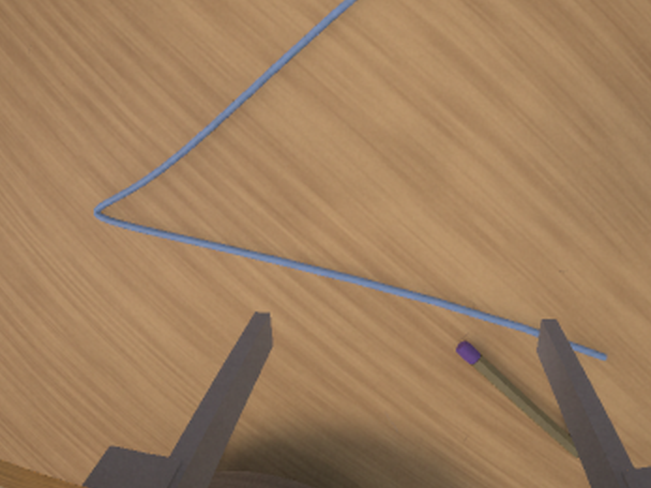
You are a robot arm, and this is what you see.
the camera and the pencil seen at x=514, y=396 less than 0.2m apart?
No.
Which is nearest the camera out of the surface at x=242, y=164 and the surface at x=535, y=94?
The surface at x=535, y=94.
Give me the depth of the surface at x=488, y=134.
0.223m.
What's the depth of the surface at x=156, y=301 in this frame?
0.285m.
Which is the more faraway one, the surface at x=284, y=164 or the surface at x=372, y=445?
The surface at x=372, y=445.
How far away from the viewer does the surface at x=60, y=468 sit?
0.357m.
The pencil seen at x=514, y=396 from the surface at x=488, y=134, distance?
0.139m.
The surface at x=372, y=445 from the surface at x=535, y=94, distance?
0.214m.
